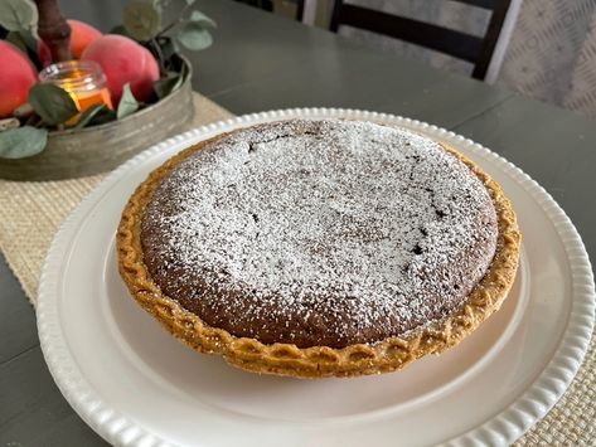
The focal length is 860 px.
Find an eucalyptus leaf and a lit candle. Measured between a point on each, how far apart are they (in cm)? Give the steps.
Eucalyptus leaf: pixel (52, 103), depth ≈ 85.2 cm
Lit candle: pixel (80, 83), depth ≈ 88.1 cm
Gap across the image ≈ 3.2 cm
Depth gap = 88.1 - 85.2 = 2.9 cm
Straight-line distance = sqrt(gap across the image^2 + depth gap^2) = sqrt(3.2^2 + 2.9^2) = 4.3 cm
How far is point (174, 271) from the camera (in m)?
0.665
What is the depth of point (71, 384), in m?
0.627
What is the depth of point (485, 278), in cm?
67.1
